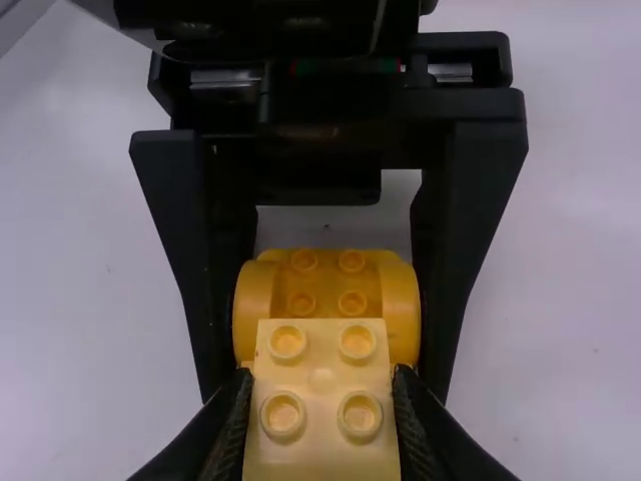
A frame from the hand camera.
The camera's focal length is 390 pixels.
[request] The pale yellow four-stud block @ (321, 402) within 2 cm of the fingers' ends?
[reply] Yep.
